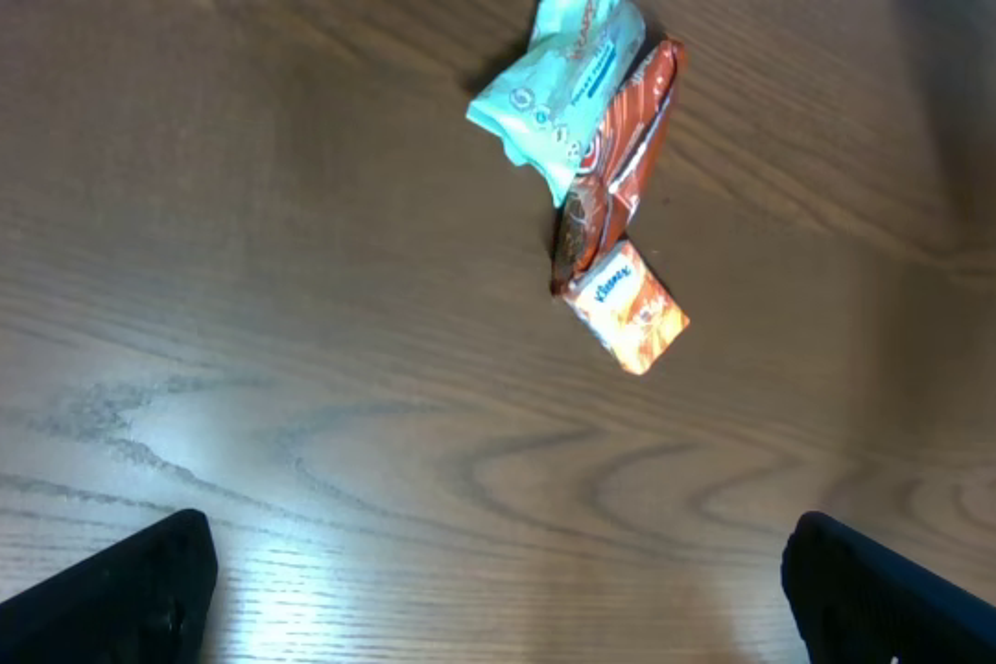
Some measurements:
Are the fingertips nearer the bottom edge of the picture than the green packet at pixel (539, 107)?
yes
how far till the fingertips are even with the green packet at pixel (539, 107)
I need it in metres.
approximately 0.282 metres
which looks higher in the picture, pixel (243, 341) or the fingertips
pixel (243, 341)
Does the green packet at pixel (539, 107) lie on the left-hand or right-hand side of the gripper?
right
